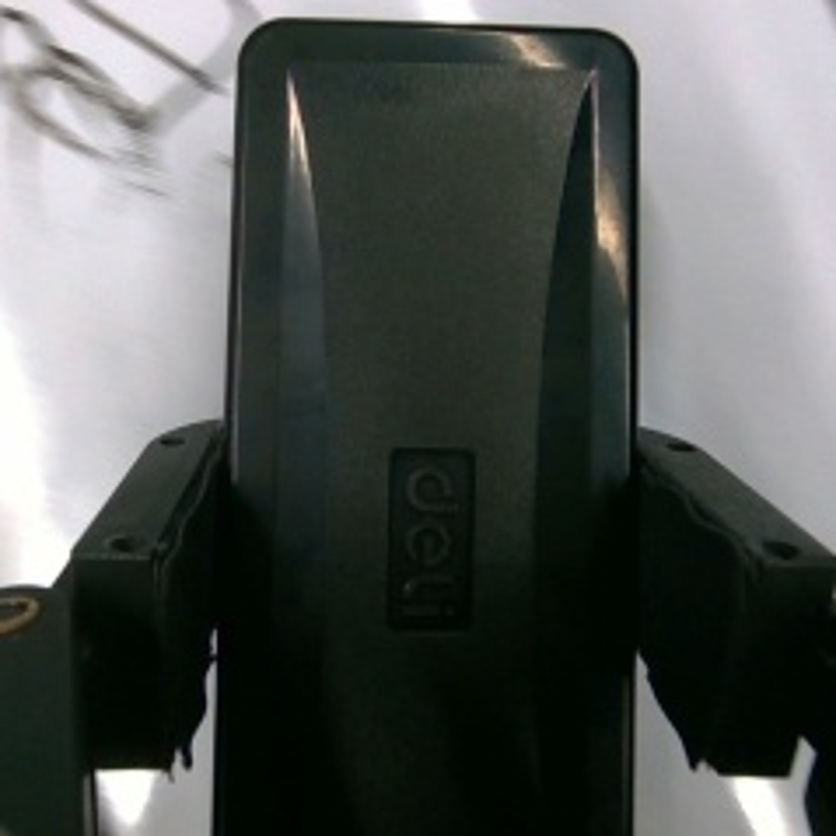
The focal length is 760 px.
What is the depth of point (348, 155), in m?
0.08
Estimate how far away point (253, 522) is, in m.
0.08
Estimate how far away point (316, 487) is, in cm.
7.9
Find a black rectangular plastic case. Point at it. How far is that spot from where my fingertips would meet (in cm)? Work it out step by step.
Where the fingertips would meet: pixel (398, 463), depth: about 11.2 cm
Black rectangular plastic case: pixel (428, 592), depth: about 7.8 cm
Forward = object depth - fingertip depth = 7.8 - 11.2 = -3.4 cm
Right of the fingertips: about 0.0 cm
Down from the fingertips: about 1.1 cm
Distance = sqrt(forward^2 + right^2 + down^2) = sqrt((-3.4)^2 + 0.0^2 + 1.1^2) = 3.6 cm
